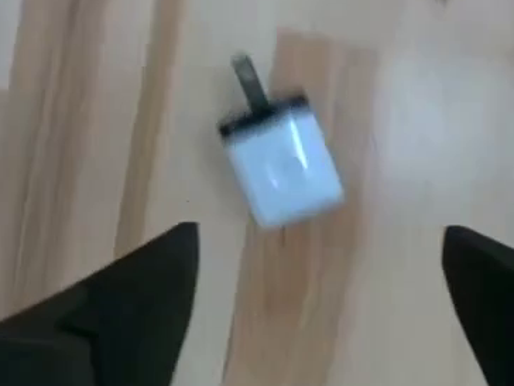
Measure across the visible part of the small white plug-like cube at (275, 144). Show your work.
Physical size ~ 6.1 cm
Edges: (241, 54), (303, 218)
Size in pixels = sqrt((303 - 241)**2 + (218 - 54)**2) = 175 px
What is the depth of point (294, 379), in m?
0.17
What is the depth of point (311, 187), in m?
0.14
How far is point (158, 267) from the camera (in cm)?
8.0
